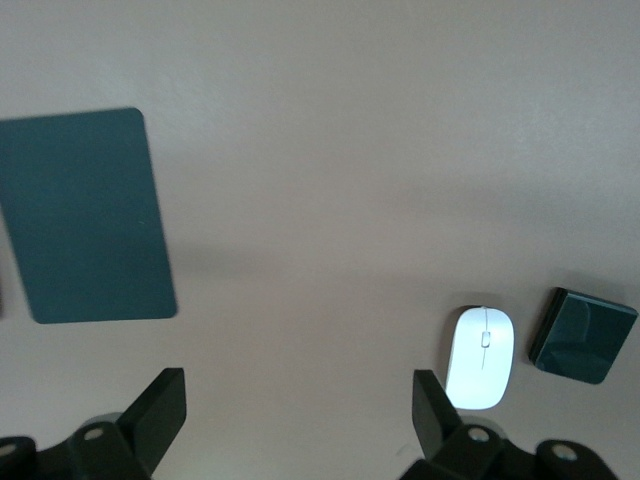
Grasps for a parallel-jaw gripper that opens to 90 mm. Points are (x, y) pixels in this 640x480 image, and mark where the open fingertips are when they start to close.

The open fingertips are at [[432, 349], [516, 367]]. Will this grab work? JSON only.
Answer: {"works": true}

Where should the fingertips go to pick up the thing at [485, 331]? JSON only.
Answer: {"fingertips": [[435, 354], [514, 358]]}

